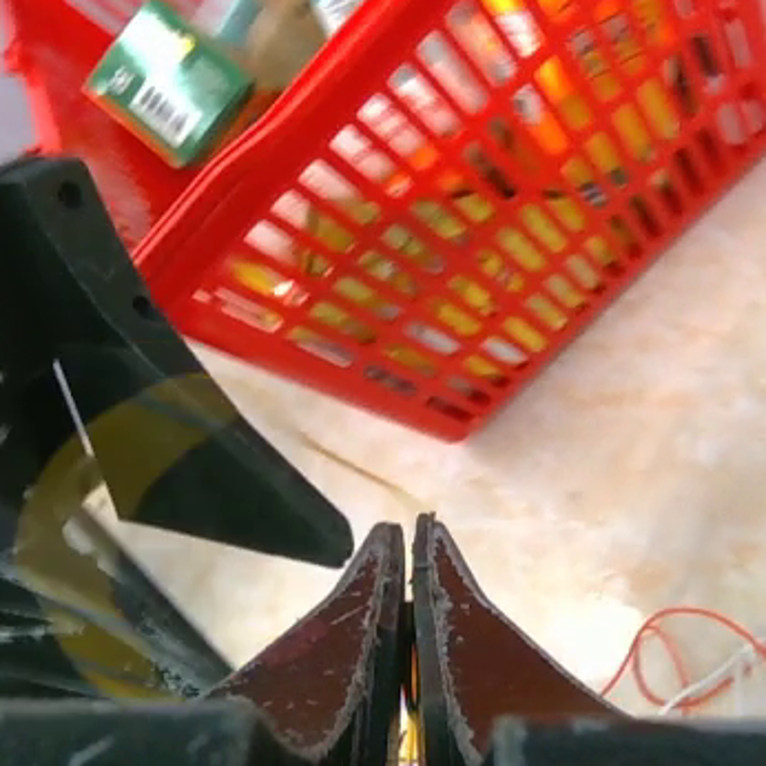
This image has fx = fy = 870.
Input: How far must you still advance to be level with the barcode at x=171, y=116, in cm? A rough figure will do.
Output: 37 cm.
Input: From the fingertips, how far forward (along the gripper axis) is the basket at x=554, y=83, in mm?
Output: 263 mm.
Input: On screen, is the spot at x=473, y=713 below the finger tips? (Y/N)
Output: Y.
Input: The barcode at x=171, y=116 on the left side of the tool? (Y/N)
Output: Y.
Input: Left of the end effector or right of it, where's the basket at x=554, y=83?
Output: Right.
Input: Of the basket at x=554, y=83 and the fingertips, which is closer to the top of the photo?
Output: The basket at x=554, y=83.
